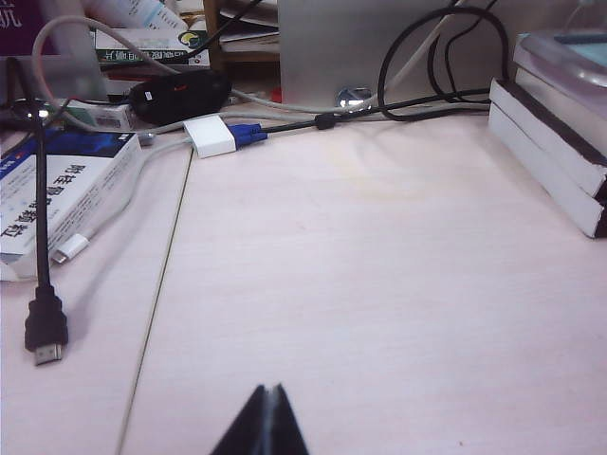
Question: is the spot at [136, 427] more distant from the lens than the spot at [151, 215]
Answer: nope

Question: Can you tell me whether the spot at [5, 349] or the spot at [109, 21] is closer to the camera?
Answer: the spot at [5, 349]

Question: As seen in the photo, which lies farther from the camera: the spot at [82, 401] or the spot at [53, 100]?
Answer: the spot at [53, 100]

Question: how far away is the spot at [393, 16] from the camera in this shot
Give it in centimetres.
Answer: approx. 47.4 centimeters

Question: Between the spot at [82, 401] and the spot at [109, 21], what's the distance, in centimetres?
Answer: approx. 46.8 centimeters

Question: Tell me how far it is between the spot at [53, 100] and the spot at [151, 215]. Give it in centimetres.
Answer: approx. 19.0 centimeters

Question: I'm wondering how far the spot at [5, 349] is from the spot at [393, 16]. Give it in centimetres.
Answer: approx. 46.1 centimeters

